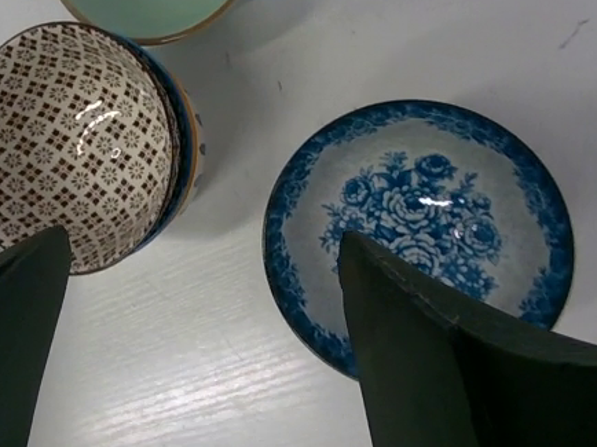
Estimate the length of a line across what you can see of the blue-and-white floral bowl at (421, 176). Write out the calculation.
Actual span: about 11.8 cm
Edges: (266, 265), (559, 192)
Span in the image = sqrt((559 - 266)^2 + (265 - 192)^2) = 302 px
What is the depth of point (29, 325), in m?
0.12
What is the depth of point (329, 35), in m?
0.30
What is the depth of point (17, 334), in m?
0.11
